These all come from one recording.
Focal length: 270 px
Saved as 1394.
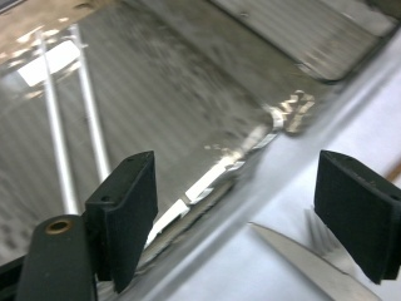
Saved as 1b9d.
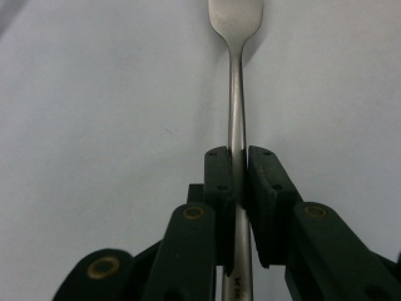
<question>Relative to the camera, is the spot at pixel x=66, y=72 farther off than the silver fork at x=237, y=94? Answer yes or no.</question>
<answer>yes</answer>
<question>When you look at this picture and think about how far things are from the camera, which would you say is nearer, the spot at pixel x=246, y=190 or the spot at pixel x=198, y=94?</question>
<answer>the spot at pixel x=246, y=190</answer>
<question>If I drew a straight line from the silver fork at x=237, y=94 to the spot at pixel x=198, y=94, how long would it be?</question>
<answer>about 3.7cm</answer>
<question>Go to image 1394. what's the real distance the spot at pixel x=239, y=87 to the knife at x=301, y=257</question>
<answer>about 14.1cm</answer>
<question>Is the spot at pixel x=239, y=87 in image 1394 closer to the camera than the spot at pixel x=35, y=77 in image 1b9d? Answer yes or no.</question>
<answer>no</answer>
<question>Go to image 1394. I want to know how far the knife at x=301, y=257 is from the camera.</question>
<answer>about 18.0cm</answer>
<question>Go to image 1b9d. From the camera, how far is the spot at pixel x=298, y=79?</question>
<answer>about 12.5cm</answer>
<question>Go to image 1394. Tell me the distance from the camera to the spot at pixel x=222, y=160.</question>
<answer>about 21.8cm</answer>
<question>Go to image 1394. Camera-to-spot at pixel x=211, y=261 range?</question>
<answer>about 19.0cm</answer>
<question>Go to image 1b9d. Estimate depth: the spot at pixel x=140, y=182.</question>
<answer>about 12.8cm</answer>
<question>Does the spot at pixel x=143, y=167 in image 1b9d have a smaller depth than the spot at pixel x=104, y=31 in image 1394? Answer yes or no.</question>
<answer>yes</answer>
